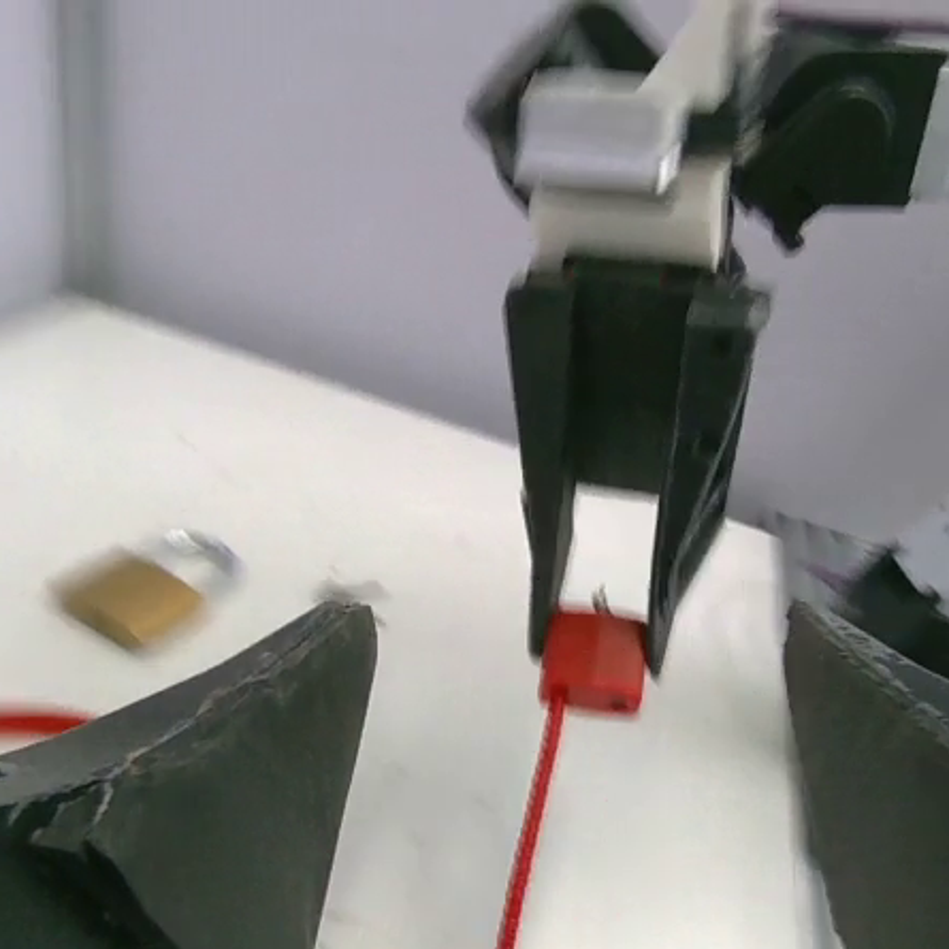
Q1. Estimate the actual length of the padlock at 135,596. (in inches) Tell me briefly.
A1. The longest side of the padlock at 135,596 is approximately 4.0 in.

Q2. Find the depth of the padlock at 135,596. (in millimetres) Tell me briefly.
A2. From the viewpoint of this photo, the padlock at 135,596 is 487 mm away.

